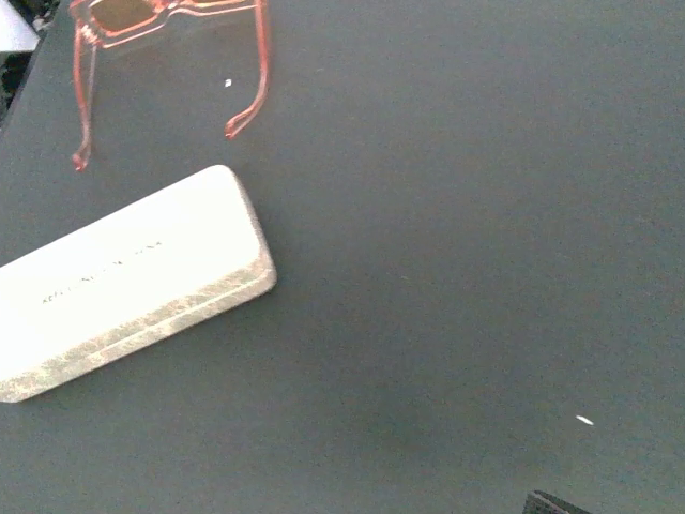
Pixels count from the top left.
distance from camera to the spot at column 373, row 409? No need to be exact. Spell it out. twenty centimetres
Find the depth of the spot at column 242, row 322. No need to be exact. Spell it out. twenty-four centimetres
I want to know how far the spot at column 533, row 281 is from the camera. No need to be exact. Spell it out. twenty-two centimetres
Which is farther out, the spot at column 90, row 465 or the spot at column 572, row 27? the spot at column 572, row 27
Camera distance of the spot at column 259, row 24? No need to be exact. Spell it out. thirty-five centimetres
What's the distance from my viewpoint to the spot at column 189, row 354? No need to be exact. Spell it out. twenty-three centimetres
Please estimate how far the spot at column 90, row 465 lies from the spot at column 572, row 27. No need to be exact. Spell it out. thirty-six centimetres
For the log: distance between the spot at column 242, row 322 and the spot at column 373, row 409? No need to be exact. Spell it out. eight centimetres
